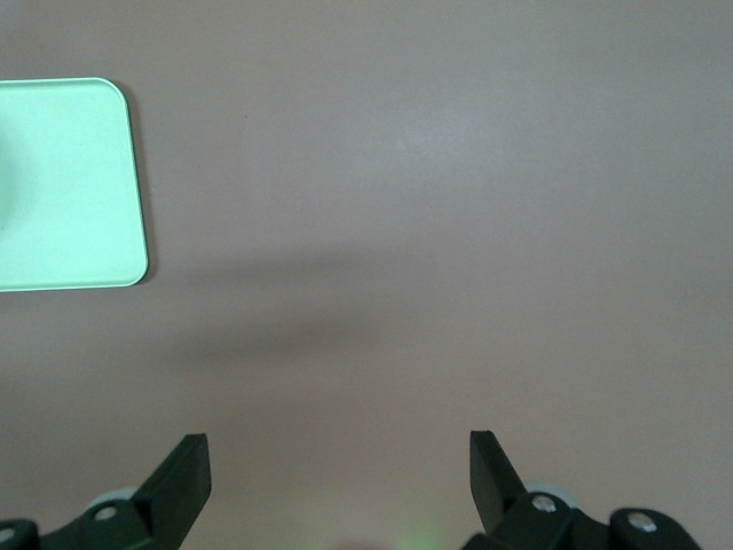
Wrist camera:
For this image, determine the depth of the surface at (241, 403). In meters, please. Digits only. 0.633
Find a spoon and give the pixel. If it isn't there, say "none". none
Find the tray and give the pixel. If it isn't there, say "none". (64, 183)
